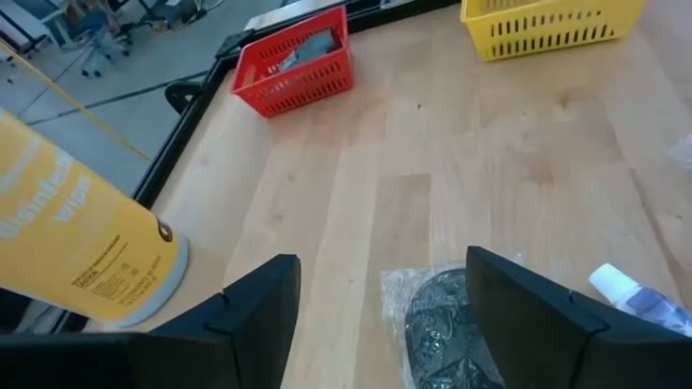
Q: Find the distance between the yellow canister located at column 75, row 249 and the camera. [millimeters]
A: 260 mm
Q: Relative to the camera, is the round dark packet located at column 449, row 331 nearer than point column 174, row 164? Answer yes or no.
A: Yes
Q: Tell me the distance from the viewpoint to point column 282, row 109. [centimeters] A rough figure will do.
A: 44 cm
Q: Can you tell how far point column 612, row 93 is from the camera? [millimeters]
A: 285 mm
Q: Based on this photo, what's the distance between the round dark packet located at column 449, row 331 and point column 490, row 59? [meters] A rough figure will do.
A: 0.28 m
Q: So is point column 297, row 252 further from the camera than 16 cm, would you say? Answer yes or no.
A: Yes
